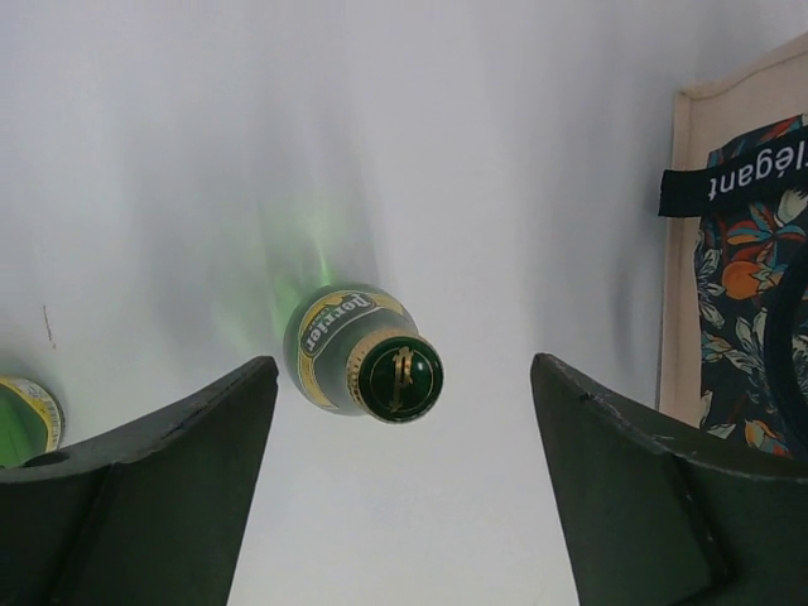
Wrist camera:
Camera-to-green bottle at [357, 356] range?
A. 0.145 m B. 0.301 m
A.
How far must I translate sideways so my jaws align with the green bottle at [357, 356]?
Left: 0.013 m.
